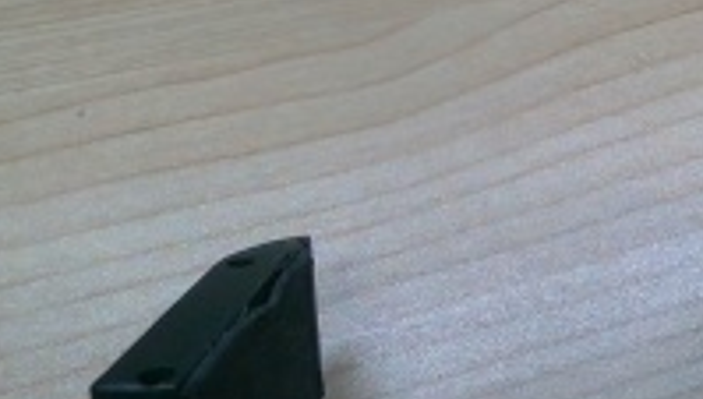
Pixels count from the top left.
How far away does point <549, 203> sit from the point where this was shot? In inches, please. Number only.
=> 4.7
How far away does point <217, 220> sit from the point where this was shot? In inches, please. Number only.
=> 5.0
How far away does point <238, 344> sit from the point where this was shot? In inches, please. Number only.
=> 2.8
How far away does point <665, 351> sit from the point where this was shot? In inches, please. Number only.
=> 4.0
